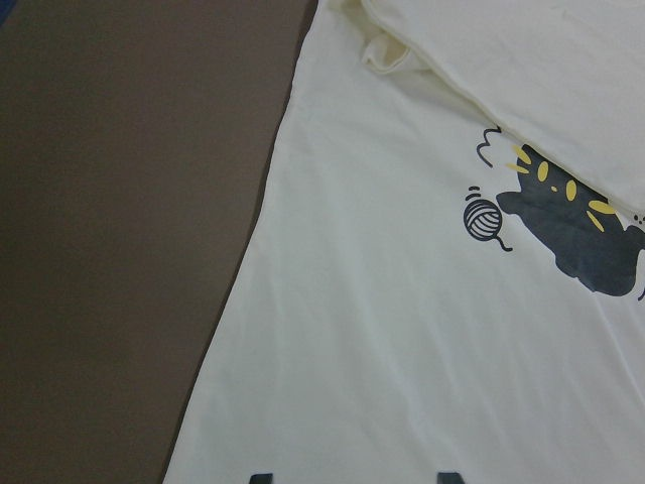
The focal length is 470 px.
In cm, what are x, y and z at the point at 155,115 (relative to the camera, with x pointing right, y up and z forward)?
(-9.8, 7.6, 27.4)

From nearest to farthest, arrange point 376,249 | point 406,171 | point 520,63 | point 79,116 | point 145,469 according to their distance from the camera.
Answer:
1. point 145,469
2. point 79,116
3. point 376,249
4. point 406,171
5. point 520,63

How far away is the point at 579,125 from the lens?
15.61 inches

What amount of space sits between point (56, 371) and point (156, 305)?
56mm

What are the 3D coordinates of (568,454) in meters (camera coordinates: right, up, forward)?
(0.171, -0.146, 0.325)

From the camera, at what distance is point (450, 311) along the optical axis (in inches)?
12.45

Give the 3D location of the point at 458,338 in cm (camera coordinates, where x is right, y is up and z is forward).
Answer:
(9.0, -6.3, 31.4)

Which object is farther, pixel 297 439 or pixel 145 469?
pixel 297 439

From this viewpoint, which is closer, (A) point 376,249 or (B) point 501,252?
(A) point 376,249

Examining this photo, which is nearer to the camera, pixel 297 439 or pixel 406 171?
pixel 297 439

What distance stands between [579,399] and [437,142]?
8.39 inches

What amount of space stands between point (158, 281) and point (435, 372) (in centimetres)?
18.0

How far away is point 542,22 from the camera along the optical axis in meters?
0.409

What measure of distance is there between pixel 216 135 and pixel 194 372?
0.139 m

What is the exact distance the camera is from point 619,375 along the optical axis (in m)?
0.357

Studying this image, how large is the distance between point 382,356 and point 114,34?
0.825 ft

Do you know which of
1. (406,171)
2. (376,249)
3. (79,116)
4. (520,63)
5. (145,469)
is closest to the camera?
(145,469)

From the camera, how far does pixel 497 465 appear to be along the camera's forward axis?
305 mm

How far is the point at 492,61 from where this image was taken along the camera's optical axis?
0.376m

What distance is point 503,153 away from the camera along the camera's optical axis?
0.363m

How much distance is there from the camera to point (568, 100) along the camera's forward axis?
0.399 m

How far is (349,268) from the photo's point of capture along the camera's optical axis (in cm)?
29.7

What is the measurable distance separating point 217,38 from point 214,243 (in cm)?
13.3
